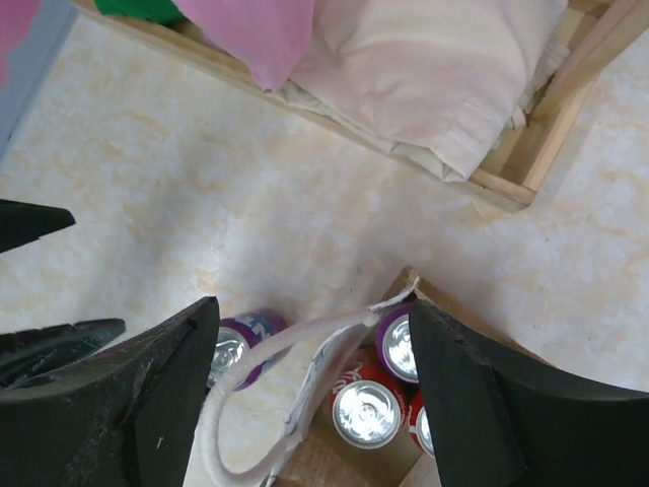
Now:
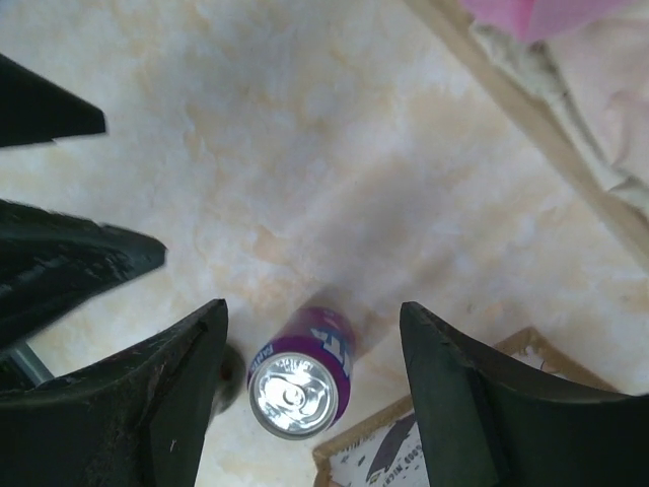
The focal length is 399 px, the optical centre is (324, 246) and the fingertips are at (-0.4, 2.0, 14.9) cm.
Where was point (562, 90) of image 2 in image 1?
[329, 105]
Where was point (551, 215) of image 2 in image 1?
[386, 183]
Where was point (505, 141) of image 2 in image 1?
[336, 147]
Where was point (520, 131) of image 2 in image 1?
[342, 136]
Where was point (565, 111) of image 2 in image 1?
[338, 116]
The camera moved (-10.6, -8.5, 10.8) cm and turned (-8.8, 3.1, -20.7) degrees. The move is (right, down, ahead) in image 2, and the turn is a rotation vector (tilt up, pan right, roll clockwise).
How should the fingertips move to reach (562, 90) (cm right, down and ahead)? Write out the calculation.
Match in image 1: (329, 105)
Lens distortion: small
Corrected for the turn = (329, 105) rotated by (8.8, -3.1, 20.7) degrees = (372, 41)
Parallax in x = 372 - 562 = -190 px
Pixels from centre = 372 - 324 = 48 px
Depth = (focal length * move right - pixels from centre * move ahead) / parallax = (399 * (-10.6) - 48 * 10.8) / (-190) = (-4229.4 - 518.4) / (-190) = -4747.8 / (-190) = 25.0 cm
Right of the camera ~ 15.1 cm
Down from the camera ~ -9.9 cm
From the fingertips = (right, down, depth) - fingertips = (15.1, -9.9, 25.0) - (-0.4, 2.0, 14.9) = (15.5, -11.9, 10.1) cm
Would closing now pinch that exact spot? no
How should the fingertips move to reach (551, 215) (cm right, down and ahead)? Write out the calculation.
Match in image 1: (386, 183)
Lens distortion: small
Corrected for the turn = (386, 183) rotated by (8.8, -3.1, 20.7) degrees = (396, 143)
Parallax in x = 396 - 551 = -155 px
Pixels from centre = 396 - 324 = 72 px
Depth = (focal length * move right - pixels from centre * move ahead) / parallax = (399 * (-10.6) - 72 * 10.8) / (-155) = (-4229.4 - 777.6) / (-155) = -5007 / (-155) = 32.3 cm
Right of the camera ~ 18.6 cm
Down from the camera ~ -2.6 cm
From the fingertips = (right, down, depth) - fingertips = (18.6, -2.6, 32.3) - (-0.4, 2.0, 14.9) = (19.0, -4.6, 17.4) cm
Would closing now pinch that exact spot? no
